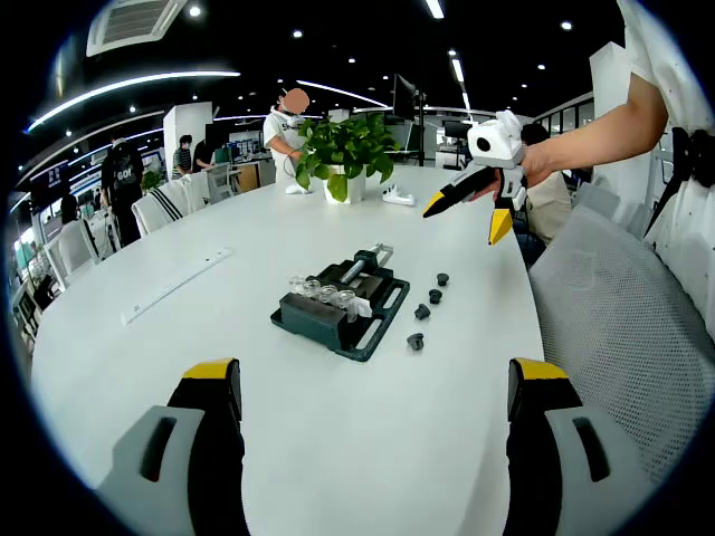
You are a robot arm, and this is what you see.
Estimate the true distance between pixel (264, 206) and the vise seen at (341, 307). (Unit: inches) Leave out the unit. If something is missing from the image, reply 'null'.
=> 27.9
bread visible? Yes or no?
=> no
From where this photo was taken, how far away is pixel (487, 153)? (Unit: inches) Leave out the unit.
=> 11.1
